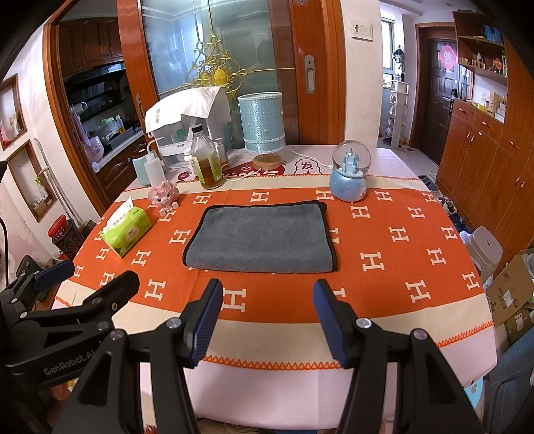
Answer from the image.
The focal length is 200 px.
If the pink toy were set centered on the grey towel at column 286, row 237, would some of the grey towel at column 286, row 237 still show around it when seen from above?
Yes.
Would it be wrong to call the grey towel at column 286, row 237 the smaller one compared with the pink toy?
Yes.
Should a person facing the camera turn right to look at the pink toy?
Yes.
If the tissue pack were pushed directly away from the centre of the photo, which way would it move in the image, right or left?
Left.
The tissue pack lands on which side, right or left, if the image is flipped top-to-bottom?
Left.
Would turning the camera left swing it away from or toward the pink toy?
Toward.
